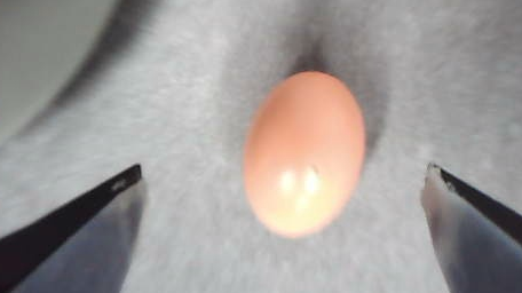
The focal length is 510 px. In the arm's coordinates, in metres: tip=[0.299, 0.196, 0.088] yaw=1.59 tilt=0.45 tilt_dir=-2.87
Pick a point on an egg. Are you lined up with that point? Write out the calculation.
Egg: at (306, 140)
Going straight down, the gripper lands at: (299, 162)
Error right in the image ≈ 0.002 m
Error up in the image ≈ 0.007 m
Image right, in the arm's axes = (cos(yaw), sin(yaw)) = (cos(1.59), sin(1.59)) = (-0.019, 1.000)
Image up, in the arm's axes = (-sin(yaw), cos(yaw)) = (-1.000, -0.019)
Move = error right · image right + error up · image up = 0.002 · (-0.019, 1.000) + 0.007 · (-1.000, -0.019) = (-0.007, 0.002) m
Goal = tip + move = (0.299, 0.196) + (-0.007, 0.002) = (0.292, 0.198) m
Length of the move = √((-0.007)² + 0.002²) = 0.007 m
Lined up (within 0.02 m)? 0.007 < 0.02, so yes
